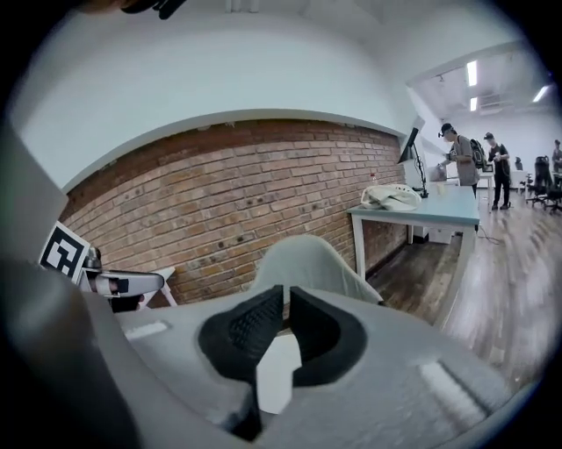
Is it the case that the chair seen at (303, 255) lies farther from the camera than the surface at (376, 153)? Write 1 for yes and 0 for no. 0
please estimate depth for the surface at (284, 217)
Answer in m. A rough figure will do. Roughly 0.79 metres from the viewpoint.
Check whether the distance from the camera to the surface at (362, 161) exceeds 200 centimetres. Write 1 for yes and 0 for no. 0
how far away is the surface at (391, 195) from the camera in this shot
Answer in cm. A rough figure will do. 63 centimetres, roughly.
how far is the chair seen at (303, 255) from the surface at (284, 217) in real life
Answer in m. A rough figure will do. roughly 0.34 metres
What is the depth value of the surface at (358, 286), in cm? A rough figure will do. The depth is 38 centimetres.
